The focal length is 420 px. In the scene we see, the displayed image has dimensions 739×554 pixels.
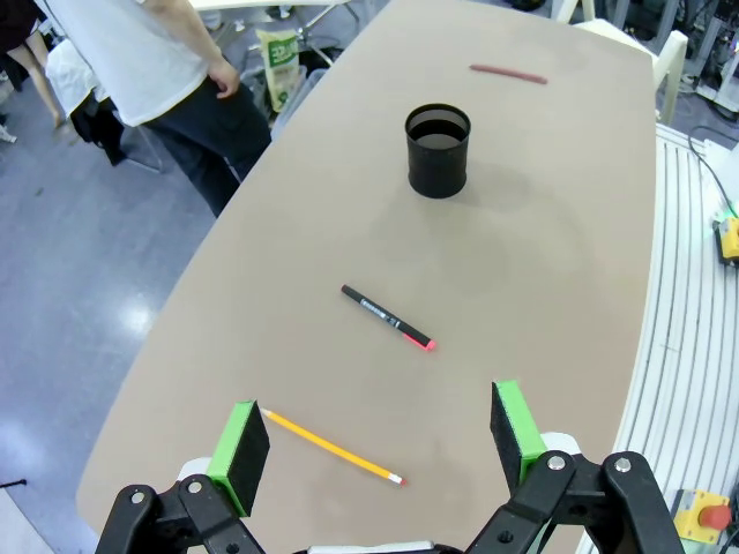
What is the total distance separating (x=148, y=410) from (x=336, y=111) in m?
0.55

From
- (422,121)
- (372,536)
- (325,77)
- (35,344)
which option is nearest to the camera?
(372,536)

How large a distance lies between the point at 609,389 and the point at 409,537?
0.920 feet

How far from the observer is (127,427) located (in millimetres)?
476

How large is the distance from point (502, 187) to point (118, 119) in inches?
92.98

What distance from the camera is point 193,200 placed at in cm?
188.6

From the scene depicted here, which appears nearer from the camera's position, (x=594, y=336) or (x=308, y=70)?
(x=594, y=336)

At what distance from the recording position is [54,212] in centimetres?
205.8

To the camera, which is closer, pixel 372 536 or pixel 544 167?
pixel 372 536

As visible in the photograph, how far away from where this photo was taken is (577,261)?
0.50 metres

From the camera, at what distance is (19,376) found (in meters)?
1.61

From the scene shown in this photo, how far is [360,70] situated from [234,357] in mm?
546

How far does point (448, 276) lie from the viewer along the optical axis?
1.680 ft

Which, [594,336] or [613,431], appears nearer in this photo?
[613,431]

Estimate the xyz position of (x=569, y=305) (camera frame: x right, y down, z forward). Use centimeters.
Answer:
(24.2, 2.5, 47.5)

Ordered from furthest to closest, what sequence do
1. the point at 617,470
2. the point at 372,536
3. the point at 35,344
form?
1. the point at 35,344
2. the point at 372,536
3. the point at 617,470

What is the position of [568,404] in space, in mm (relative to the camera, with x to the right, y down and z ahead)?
(222, 136, 425)

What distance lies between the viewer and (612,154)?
0.56 meters

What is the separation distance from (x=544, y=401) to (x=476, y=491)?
12.6 cm

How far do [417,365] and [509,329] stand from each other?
11.7 cm

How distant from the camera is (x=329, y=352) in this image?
49.0 cm

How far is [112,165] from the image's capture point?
6.976 feet

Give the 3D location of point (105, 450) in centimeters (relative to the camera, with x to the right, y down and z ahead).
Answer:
(-36.8, 23.0, 46.4)
